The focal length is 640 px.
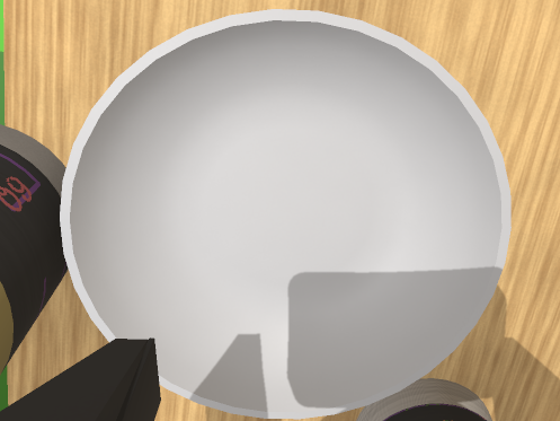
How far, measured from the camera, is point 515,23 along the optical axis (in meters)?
0.20

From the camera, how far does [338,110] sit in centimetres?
20.9

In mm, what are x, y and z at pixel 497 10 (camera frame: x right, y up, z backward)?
(69, 63, -200)

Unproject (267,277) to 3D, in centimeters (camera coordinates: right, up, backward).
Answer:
(-0.4, -2.4, -23.4)

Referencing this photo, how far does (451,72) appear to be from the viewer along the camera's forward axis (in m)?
0.21

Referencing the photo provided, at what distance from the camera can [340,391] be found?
0.23 meters

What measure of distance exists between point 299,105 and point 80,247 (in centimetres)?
8.3

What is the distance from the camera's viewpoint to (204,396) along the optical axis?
226mm

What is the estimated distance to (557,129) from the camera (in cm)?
21.5

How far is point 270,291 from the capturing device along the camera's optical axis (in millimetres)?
237

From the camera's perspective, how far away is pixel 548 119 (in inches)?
8.42

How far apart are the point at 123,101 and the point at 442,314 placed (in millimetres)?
126

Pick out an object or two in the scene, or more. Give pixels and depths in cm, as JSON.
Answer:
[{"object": "bowl", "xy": [286, 212], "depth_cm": 22.4}]
